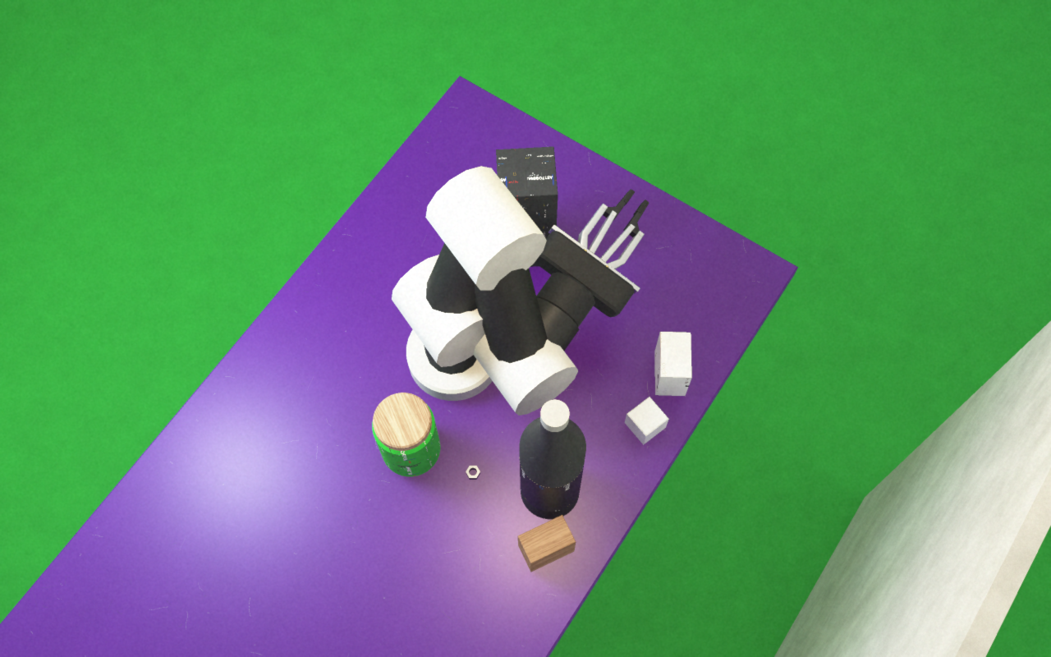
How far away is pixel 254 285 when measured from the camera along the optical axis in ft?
7.498

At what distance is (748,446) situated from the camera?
7.047ft

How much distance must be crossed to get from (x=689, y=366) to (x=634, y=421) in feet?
0.326

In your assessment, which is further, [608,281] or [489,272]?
[608,281]

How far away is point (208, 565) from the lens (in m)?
1.410

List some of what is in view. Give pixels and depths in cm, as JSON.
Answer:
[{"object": "cube", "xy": [646, 420], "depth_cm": 144.4}, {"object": "block", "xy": [546, 543], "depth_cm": 136.6}]

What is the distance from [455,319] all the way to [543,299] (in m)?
0.129

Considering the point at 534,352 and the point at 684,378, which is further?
the point at 684,378

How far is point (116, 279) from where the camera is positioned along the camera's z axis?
2291mm

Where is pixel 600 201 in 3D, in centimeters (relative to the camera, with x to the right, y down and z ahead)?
(10.8, -18.2, 161.5)

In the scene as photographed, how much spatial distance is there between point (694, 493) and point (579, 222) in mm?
727

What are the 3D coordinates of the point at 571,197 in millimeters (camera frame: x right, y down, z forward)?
(65, -188, 1618)

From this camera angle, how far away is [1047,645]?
6.565ft

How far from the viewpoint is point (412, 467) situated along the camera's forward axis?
141.4 cm

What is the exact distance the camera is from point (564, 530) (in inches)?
54.02

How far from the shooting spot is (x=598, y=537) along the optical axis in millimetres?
1423

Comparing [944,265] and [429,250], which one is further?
[944,265]

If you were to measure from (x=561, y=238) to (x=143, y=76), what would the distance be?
1.470 meters
